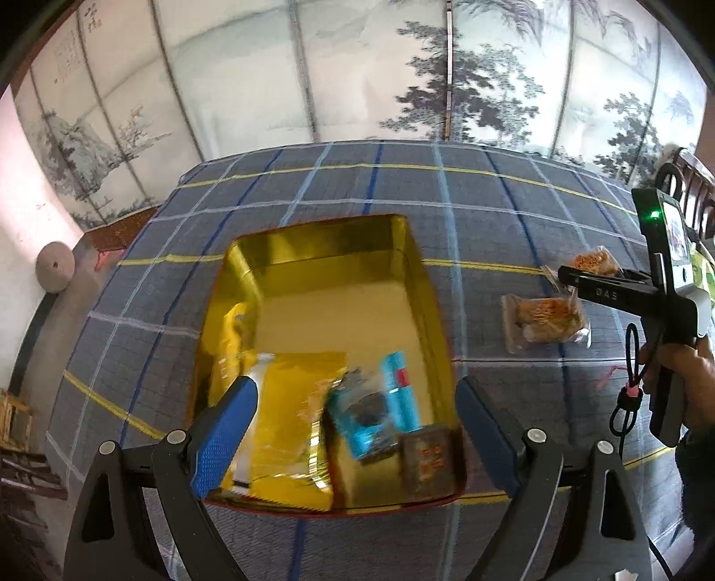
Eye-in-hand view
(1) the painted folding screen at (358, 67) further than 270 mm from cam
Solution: Yes.
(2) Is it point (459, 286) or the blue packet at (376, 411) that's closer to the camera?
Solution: It's the blue packet at (376, 411).
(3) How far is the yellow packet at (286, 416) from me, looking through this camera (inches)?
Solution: 6 in, roughly.
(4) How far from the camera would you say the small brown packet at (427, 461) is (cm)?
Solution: Depth: 15 cm.
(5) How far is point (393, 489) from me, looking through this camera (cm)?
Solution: Close to 16 cm.
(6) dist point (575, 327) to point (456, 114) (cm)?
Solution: Somewhere around 88 cm.
